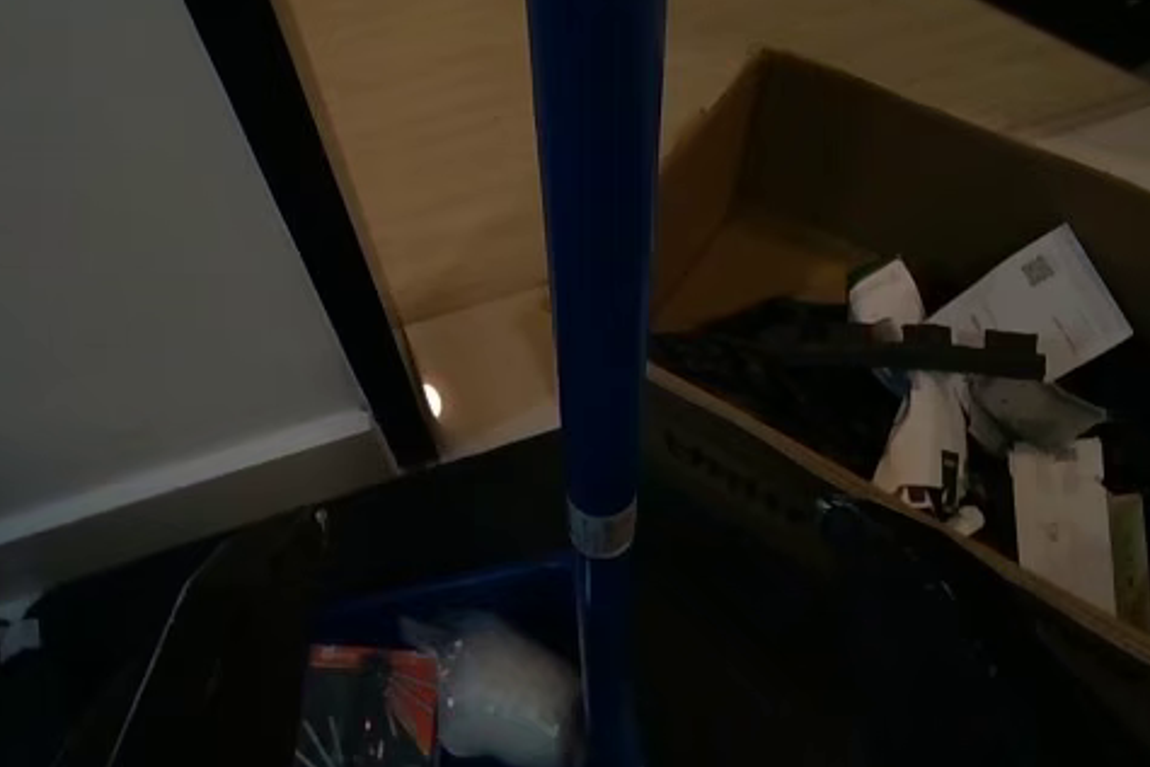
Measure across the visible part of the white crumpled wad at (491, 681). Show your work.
True span ≈ 8.6 cm
Edge pixels: (491, 613), (491, 758)
Span in pixels = 758 - 613 = 145 px
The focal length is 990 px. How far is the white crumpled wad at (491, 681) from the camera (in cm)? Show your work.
Depth = focal length * true span / span in pixels = 990 * 8.6 / 145 = 58.7 cm
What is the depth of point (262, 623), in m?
0.09
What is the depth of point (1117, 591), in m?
0.59
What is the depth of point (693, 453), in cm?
64.4
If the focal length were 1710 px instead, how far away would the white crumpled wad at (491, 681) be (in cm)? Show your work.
Depth = focal length * true span / span in pixels = 1710 * 8.6 / 145 = 101.4 cm
